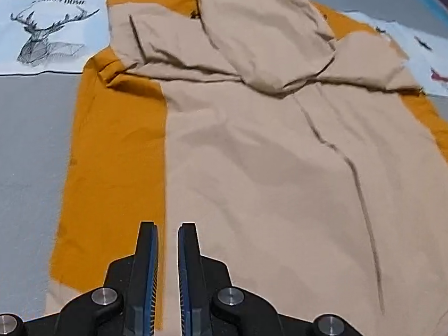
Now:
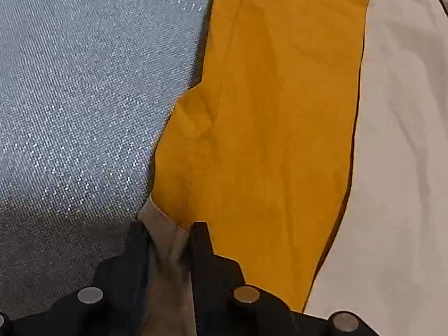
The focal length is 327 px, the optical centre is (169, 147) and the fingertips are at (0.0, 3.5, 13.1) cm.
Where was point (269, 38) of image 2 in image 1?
[92, 193]
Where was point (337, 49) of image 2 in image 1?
[139, 177]
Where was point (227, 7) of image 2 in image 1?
[70, 186]
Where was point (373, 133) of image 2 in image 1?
[174, 212]
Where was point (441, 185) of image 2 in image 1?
[251, 211]
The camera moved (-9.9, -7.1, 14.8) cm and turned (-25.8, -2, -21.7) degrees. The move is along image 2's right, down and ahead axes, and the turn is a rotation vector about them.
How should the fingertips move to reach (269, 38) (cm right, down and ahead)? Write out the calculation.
Match in image 1: (92, 193)
Lens distortion: too large to triangulate
Depth by eye ≈ 15.6 cm
Right of the camera ≈ 5.1 cm
Down from the camera ≈ -5.6 cm
Offset = (right, down, depth) − fingertips = (5.1, -5.6, 15.6) − (0.0, 3.5, 13.1) = (5.1, -9.1, 2.5) cm
Between the fingers? no
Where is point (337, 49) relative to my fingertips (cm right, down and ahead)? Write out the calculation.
Match in image 1: (139, 177)
Lens distortion: too large to triangulate
Depth by eye ≈ 17.1 cm
Right of the camera ≈ 10.1 cm
Down from the camera ≈ -5.9 cm
Offset = (right, down, depth) − fingertips = (10.1, -5.9, 17.1) − (0.0, 3.5, 13.1) = (10.1, -9.4, 4.0) cm
Between the fingers? no
